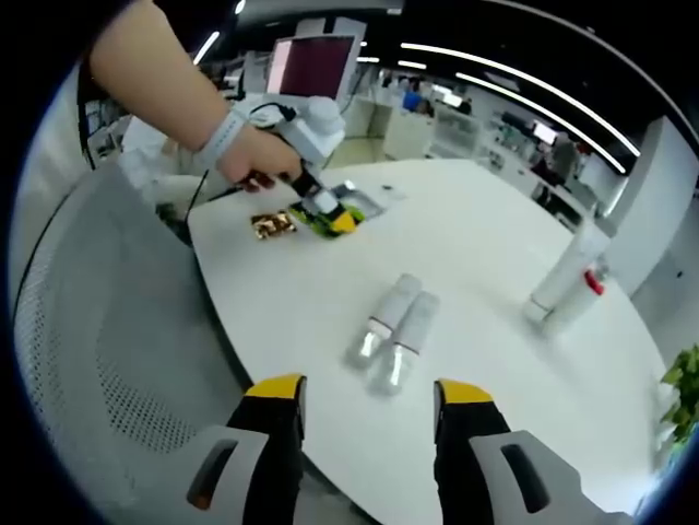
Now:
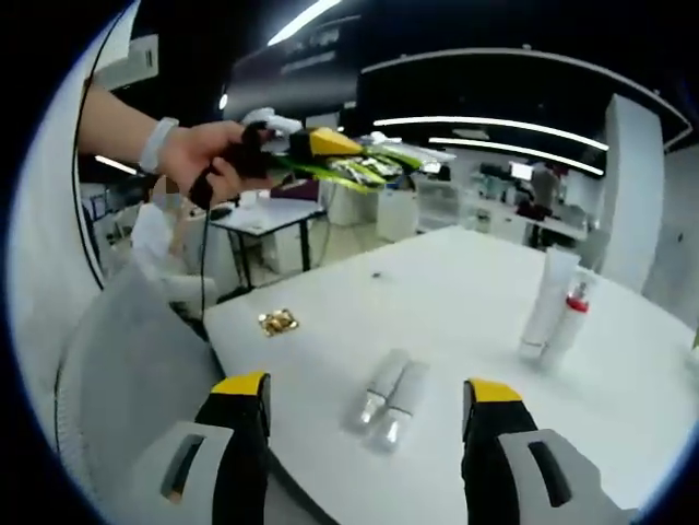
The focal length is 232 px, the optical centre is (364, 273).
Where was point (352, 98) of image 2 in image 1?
[398, 6]
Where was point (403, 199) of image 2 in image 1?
[418, 122]
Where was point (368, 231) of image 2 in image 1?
[377, 144]
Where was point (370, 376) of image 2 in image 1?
[376, 301]
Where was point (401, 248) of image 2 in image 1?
[415, 167]
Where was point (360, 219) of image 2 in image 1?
[367, 133]
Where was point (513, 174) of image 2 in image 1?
[536, 133]
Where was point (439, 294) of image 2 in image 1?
[452, 224]
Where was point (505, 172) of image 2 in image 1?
[527, 128]
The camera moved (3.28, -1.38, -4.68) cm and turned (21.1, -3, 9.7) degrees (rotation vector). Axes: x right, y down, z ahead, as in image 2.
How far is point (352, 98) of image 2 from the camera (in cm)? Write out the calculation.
Same point in image 1: (398, 6)
Lens distortion: too large to triangulate
Depth by eye ≈ 45.7 cm
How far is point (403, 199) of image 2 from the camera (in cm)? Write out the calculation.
Same point in image 1: (418, 122)
Lens distortion: too large to triangulate
Depth by eye ≈ 269.1 cm
